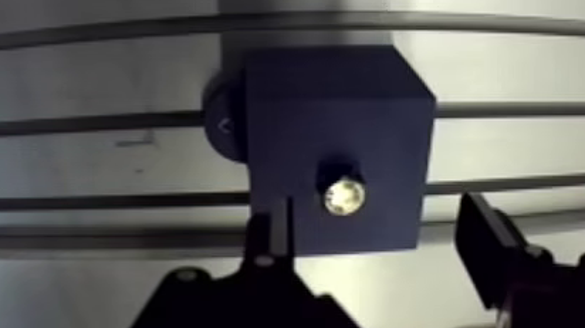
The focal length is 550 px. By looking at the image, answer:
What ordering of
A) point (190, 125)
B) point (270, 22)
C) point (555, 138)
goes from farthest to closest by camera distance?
point (555, 138) → point (190, 125) → point (270, 22)

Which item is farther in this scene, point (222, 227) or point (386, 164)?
point (222, 227)

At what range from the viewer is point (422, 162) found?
0.217 meters

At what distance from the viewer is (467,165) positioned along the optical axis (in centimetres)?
30.6

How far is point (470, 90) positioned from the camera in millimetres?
283

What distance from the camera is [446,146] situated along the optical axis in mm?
299

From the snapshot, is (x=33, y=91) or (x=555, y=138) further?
(x=555, y=138)

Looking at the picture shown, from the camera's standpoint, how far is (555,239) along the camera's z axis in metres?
0.326

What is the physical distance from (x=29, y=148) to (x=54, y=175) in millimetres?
22

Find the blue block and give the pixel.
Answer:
[315, 114]

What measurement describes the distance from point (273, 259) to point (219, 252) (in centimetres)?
18.4

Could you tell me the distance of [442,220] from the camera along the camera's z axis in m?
0.325

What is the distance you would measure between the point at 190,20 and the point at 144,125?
6.2 cm

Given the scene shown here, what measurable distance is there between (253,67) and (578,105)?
20.2 centimetres

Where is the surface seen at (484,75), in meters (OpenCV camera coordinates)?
(0.104, -0.047, 0.280)

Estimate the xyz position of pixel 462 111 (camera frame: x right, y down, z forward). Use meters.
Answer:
(0.095, -0.029, 0.294)

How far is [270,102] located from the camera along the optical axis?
0.673ft

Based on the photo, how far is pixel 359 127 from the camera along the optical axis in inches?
8.30
